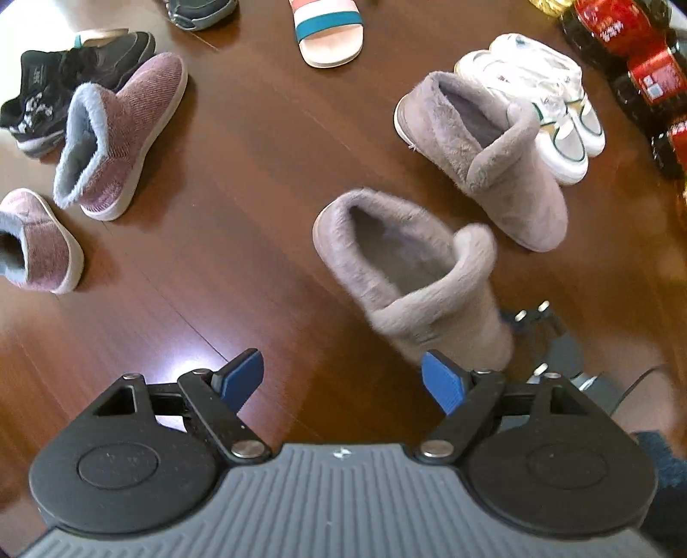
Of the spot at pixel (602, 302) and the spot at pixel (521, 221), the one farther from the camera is the spot at pixel (602, 302).
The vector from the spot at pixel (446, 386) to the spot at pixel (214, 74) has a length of 0.443 m.
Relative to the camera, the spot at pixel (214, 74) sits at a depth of 0.336 m.
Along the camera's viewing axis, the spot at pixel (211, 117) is 0.337 m out.
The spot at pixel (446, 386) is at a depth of 0.113 m.
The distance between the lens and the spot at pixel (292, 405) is 0.347 m.
